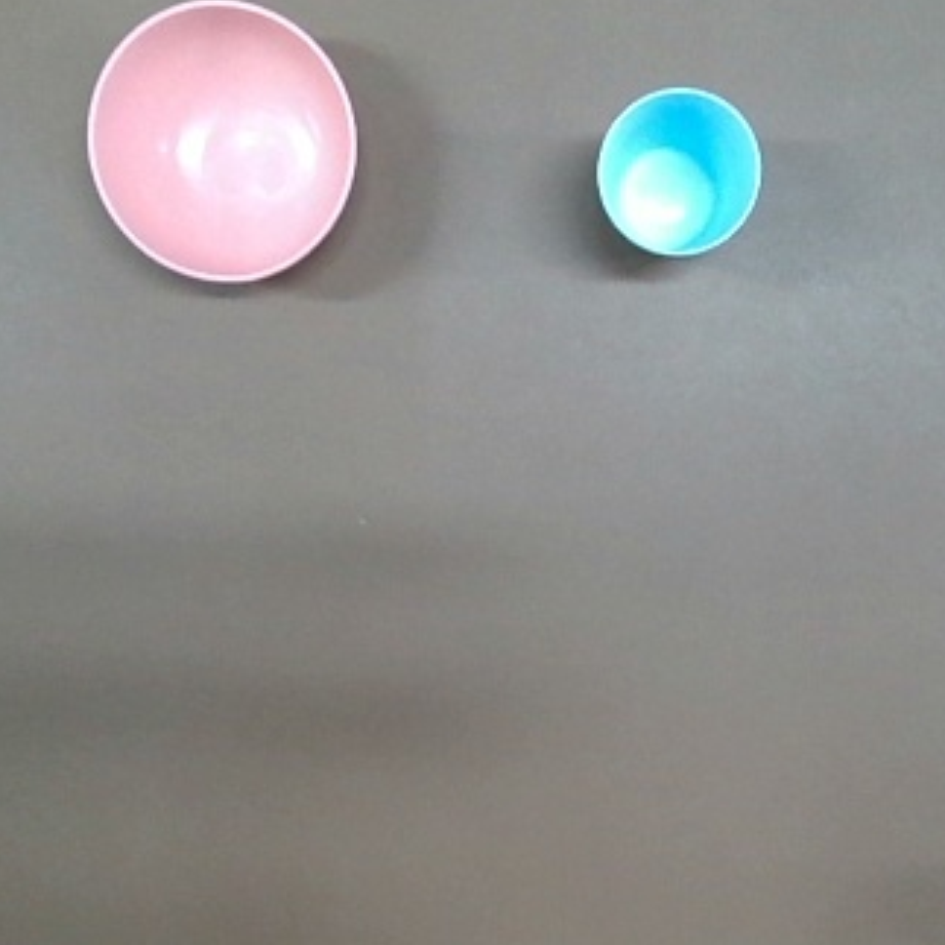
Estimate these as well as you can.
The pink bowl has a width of 134 millimetres.
